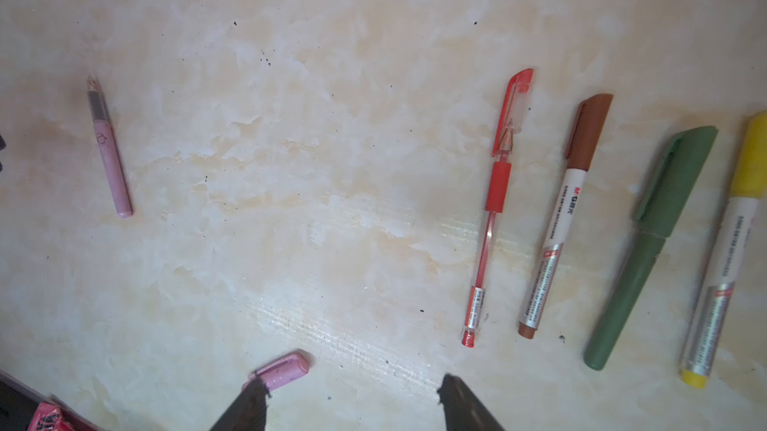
Q1. Which direction word would guide someone correctly about where the green pen at (x=672, y=180) is relative to the lilac-pink pen at (x=104, y=135), left or right?
[A] left
[B] right
A1. [B]

Q2. If this image were projected onto a thin screen and watched from in front of the screen, would the green pen at (x=672, y=180) appear to the right or left of the lilac-pink pen at (x=104, y=135)?
[A] left
[B] right
A2. [B]

Q3. If a depth cutoff kept only the closer of the lilac-pink pen at (x=104, y=135) and the green pen at (x=672, y=180), would the lilac-pink pen at (x=104, y=135) be kept?
[A] yes
[B] no
A3. [B]

Q4. Laying a cloth over one half of the frame, left or right, which half leaves the pink pen at (x=516, y=101) uncovered?
[A] left
[B] right
A4. [A]

Q5. Suppose another picture is butted against this photo's right edge. Is the pink pen at (x=516, y=101) nearer that shared border than the opposite edge?
[A] no
[B] yes
A5. [B]

Q6. Would the lilac-pink pen at (x=104, y=135) take up more of the picture if it were relocated to the green pen at (x=672, y=180)'s position?
[A] yes
[B] no
A6. [A]

